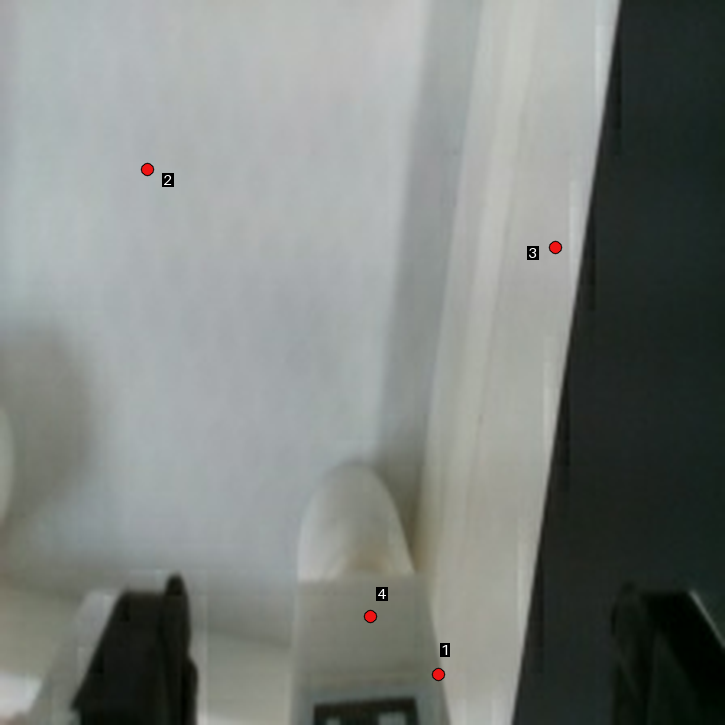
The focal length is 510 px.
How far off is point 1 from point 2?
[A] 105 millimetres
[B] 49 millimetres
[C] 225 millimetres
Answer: [A]
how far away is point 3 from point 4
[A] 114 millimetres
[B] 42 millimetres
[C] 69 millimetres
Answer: [C]
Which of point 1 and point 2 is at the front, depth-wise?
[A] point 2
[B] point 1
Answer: [B]
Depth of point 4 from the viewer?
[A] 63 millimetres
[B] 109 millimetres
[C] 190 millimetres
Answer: [B]
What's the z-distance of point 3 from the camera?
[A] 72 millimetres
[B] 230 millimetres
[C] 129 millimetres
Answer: [C]
